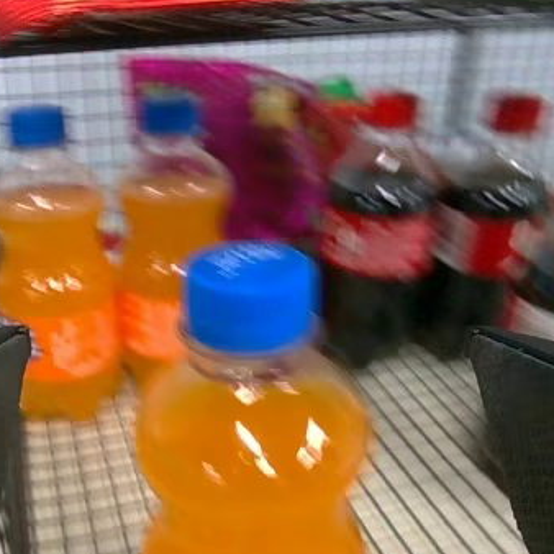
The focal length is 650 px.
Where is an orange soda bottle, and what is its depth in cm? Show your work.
Position in the image: (256, 428)
Edges: (140, 462), (361, 462)
Size in pixels = 361 - 140 = 221 px
Physical size ≈ 5.1 cm
Distance from the camera = focal length · physical size / size in pixels = 650 · 5.1 / 221 = 15.0 cm
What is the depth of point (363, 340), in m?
0.37
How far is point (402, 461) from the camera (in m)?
0.32
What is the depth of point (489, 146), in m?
0.35
